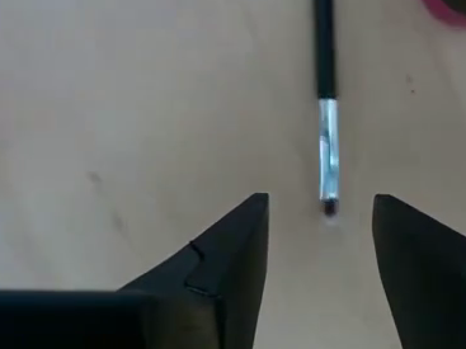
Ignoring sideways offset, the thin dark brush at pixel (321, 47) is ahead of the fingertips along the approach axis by 30 millimeters.
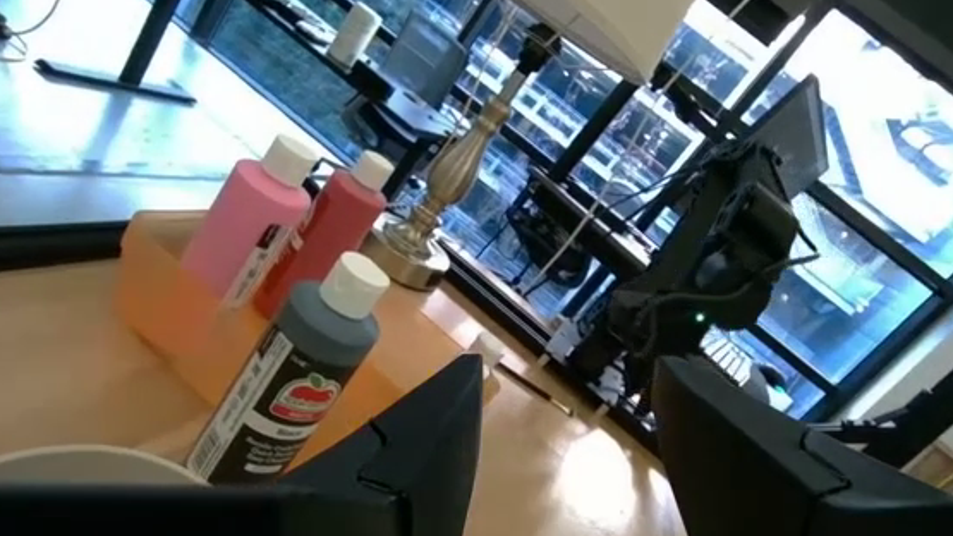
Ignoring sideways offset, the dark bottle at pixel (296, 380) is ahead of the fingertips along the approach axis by 139 millimeters.
